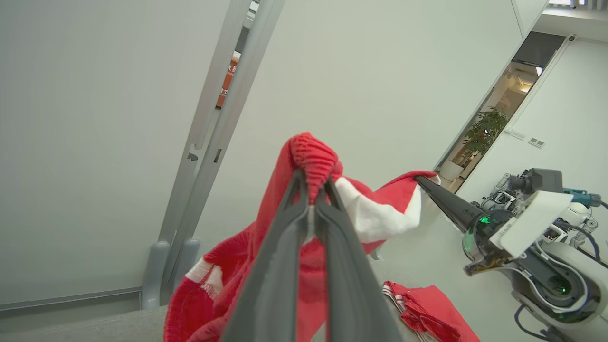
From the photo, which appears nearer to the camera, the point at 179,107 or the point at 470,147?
the point at 179,107

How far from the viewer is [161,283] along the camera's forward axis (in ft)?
2.013

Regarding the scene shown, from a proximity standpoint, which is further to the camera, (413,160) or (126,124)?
(413,160)

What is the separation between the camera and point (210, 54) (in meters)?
0.400

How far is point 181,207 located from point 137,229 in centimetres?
10.0

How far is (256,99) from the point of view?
485 mm

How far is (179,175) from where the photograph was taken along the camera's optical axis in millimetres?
485

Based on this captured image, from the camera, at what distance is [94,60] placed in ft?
1.067

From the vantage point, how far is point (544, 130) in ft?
9.541

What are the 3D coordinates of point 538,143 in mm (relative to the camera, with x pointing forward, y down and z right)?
(2929, -258, 3047)

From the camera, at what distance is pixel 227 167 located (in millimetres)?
534

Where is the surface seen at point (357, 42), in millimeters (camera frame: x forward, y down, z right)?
(531, -279, 121)

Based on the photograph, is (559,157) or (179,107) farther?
(559,157)

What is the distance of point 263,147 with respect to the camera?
0.554 meters

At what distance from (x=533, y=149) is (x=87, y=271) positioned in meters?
4.299

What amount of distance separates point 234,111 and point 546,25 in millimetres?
4605

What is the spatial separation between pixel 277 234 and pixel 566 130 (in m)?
4.220
